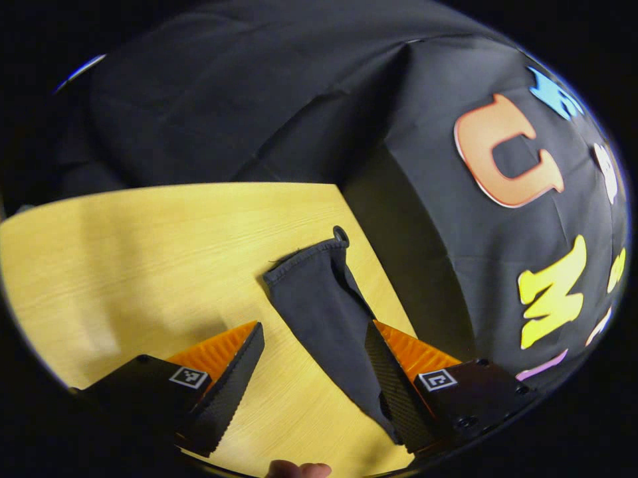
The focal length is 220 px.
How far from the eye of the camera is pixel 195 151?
44.7 centimetres

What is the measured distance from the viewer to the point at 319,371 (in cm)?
23.8

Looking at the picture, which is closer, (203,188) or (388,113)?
(203,188)

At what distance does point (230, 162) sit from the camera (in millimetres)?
542

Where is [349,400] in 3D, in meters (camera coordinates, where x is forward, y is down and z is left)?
(0.240, 0.290, -0.047)

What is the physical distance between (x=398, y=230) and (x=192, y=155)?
58.2 cm

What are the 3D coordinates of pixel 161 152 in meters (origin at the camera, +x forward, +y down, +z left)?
(0.390, -0.255, 0.403)

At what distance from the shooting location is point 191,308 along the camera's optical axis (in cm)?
16.7

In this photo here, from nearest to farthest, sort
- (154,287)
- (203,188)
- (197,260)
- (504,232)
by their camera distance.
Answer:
(154,287)
(197,260)
(203,188)
(504,232)

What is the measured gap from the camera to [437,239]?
0.434 meters

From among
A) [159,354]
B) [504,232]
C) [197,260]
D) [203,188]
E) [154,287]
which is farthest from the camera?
[504,232]

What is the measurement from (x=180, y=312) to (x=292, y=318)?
14.2cm

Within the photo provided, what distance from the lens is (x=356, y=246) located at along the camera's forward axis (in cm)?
50.5

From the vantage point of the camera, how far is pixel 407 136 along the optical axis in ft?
1.349

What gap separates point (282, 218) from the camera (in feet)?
1.115

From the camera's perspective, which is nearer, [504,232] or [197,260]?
[197,260]

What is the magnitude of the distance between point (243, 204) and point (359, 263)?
30.2 cm

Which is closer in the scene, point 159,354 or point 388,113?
point 159,354

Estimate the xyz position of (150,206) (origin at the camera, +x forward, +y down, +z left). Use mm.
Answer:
(174, -41, 182)

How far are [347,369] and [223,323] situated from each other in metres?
0.202

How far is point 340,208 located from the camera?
53.3cm

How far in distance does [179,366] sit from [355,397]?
306 millimetres

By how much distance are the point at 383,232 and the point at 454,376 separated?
0.490 meters
